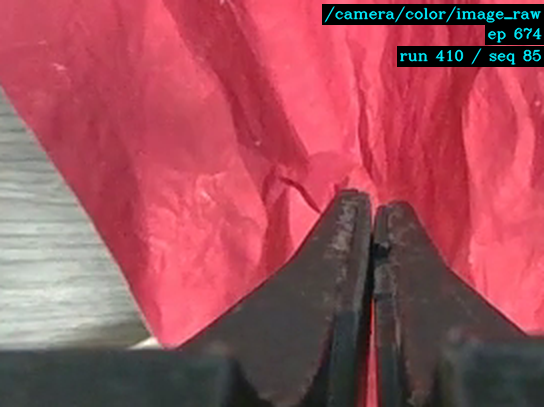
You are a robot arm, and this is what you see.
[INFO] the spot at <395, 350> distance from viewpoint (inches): 3.2
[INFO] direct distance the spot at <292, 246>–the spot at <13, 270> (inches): 2.7
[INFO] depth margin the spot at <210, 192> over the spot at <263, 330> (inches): 5.2
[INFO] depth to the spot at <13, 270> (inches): 8.5
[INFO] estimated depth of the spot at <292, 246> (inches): 9.0
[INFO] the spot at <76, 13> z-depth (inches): 7.7
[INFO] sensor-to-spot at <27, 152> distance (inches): 8.2
